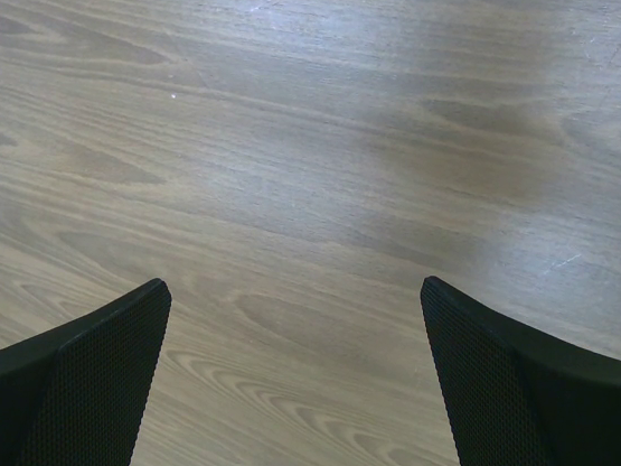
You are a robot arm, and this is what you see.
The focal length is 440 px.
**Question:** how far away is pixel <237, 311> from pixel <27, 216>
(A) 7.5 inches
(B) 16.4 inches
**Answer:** A

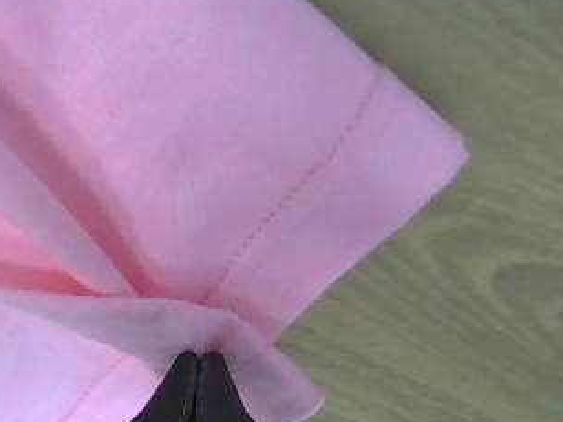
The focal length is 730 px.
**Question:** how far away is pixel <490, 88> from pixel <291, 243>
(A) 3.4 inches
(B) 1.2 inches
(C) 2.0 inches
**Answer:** C

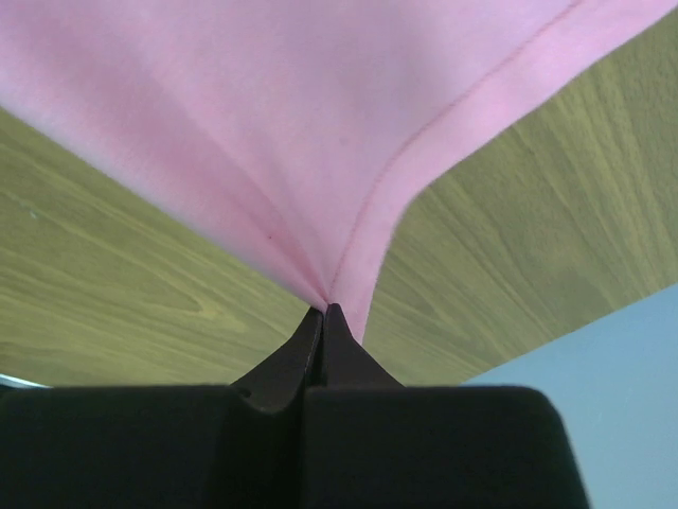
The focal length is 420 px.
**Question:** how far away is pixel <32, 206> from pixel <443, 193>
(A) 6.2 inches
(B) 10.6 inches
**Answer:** A

